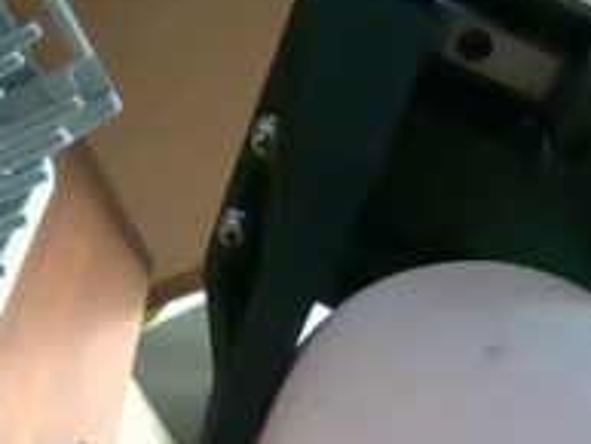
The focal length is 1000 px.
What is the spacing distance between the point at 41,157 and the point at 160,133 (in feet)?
0.90

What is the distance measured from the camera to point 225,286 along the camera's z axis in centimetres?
16.9

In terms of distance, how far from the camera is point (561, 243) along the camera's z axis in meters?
0.17

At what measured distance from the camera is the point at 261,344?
132 mm

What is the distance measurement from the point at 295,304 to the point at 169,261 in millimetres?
828

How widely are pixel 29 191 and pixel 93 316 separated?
21.3 cm

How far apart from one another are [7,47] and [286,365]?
1.783ft

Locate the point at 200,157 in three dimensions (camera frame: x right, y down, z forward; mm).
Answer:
(-86, -56, 897)

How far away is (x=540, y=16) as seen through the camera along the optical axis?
17.2 cm

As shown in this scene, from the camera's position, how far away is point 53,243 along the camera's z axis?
76.4 centimetres

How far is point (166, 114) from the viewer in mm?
878

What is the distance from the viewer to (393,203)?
0.585 ft

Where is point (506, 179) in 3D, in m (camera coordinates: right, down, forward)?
(0.036, -0.007, 0.174)

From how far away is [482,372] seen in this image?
97 millimetres

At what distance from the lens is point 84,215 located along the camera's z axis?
33.25 inches

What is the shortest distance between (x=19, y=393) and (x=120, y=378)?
0.542ft

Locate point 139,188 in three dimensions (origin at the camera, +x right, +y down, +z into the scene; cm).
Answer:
(-14.4, -3.0, 91.3)
